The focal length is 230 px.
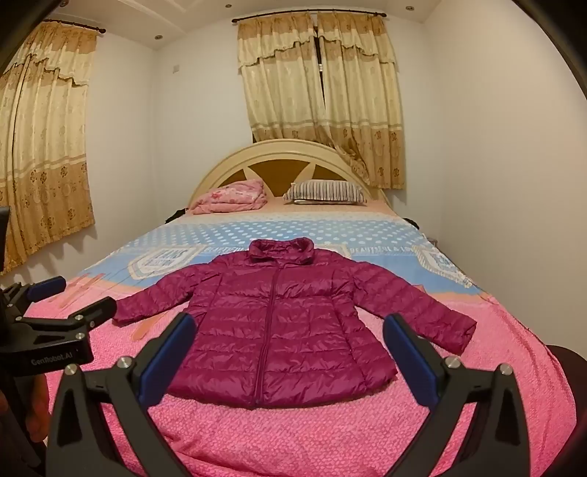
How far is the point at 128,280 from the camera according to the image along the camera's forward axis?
662 mm

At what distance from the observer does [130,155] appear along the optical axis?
172.3 cm

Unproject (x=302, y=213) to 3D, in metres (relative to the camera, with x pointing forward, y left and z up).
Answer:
(1.422, -0.101, 0.233)

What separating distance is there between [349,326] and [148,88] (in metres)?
2.95

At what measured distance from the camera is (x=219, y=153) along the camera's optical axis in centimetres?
197.6

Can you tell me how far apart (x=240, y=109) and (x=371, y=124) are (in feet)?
3.96

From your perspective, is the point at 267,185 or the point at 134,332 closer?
the point at 134,332

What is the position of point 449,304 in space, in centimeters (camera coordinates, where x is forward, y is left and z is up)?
(45.8, -42.0, -14.0)

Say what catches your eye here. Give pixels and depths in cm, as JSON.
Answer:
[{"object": "arched headboard", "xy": [286, 161], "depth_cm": 187.6}, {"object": "double bed", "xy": [257, 433], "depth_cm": 22.7}, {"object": "striped pillow", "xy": [325, 192], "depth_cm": 163.5}, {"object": "folded pink quilt", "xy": [231, 196], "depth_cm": 162.6}]

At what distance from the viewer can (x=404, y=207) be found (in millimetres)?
1898

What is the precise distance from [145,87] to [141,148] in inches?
30.80

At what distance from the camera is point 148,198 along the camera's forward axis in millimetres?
2108

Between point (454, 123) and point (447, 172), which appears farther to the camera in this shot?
point (447, 172)

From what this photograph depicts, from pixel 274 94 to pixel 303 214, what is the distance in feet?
4.07

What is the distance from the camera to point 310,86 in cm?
159.6

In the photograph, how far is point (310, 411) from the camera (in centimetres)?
25.9

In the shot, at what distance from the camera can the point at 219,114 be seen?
6.041 ft

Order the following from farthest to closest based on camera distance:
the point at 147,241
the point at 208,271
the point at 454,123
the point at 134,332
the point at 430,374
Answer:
the point at 454,123 → the point at 147,241 → the point at 208,271 → the point at 134,332 → the point at 430,374
